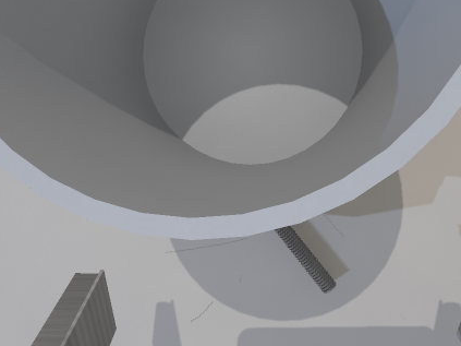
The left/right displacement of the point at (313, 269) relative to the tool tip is 0.012m to the right.
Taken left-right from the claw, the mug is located 0.027m to the left.
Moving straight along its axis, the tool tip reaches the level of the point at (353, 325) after 0.022m.
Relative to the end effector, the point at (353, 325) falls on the right.
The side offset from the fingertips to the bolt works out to 0.009m to the right.
